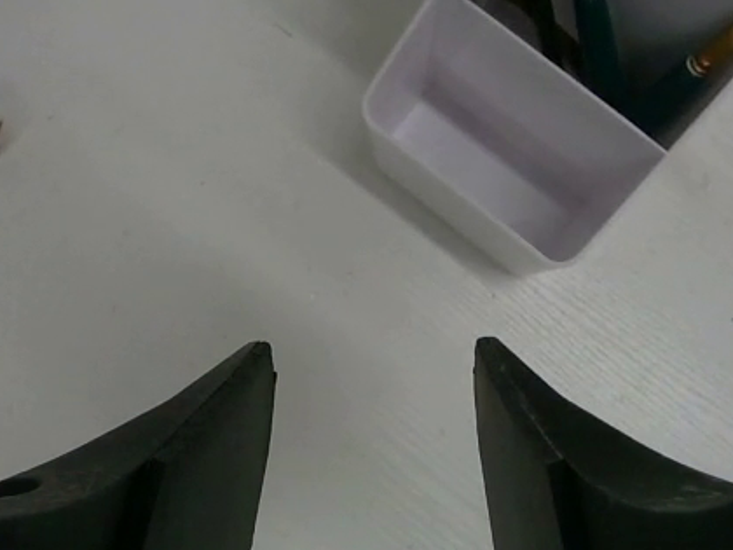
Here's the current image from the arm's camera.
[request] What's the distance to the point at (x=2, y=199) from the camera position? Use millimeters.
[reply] Depth: 317mm.
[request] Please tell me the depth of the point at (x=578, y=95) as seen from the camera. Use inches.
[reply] 8.6in.
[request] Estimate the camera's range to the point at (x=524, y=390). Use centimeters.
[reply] Roughly 10.9cm.
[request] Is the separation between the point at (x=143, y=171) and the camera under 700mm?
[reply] Yep.
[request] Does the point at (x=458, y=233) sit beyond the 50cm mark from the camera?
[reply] Nope.
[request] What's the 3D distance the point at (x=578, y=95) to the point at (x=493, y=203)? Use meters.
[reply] My estimate is 0.089m.
